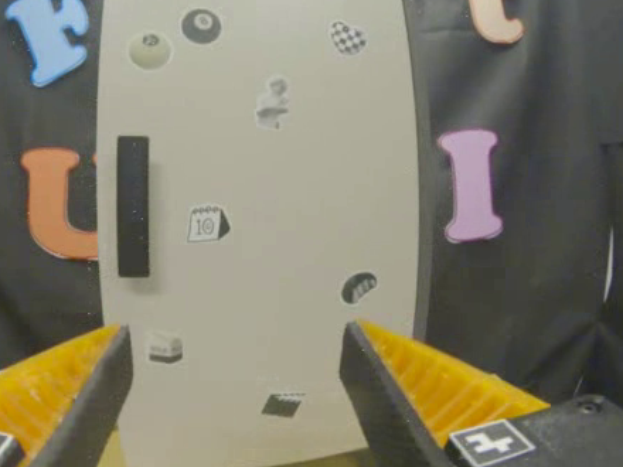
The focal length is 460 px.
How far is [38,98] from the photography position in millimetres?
1016

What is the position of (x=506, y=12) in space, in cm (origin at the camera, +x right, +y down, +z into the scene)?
(59.0, -66.6, 106.0)

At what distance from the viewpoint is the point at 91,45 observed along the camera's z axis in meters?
0.991

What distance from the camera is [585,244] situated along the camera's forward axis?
1072mm

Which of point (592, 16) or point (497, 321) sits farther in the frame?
point (497, 321)

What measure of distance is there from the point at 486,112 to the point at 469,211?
0.967ft

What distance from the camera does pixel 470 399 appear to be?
11.1 centimetres

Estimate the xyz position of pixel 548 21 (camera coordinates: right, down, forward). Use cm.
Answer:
(71.5, -62.3, 103.2)

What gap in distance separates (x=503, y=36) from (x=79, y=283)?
4.462ft

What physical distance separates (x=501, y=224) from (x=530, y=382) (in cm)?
56.9

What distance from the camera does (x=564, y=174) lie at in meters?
1.095

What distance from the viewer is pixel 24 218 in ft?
3.437

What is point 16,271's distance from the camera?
41.00 inches

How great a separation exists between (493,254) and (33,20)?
147.5 centimetres

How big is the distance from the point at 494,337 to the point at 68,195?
1218 mm

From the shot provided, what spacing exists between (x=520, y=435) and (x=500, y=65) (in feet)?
4.054

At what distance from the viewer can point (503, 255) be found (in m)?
1.142

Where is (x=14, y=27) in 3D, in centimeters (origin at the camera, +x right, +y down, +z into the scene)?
(-84.9, -65.9, 98.0)

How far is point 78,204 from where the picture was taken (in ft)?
3.418
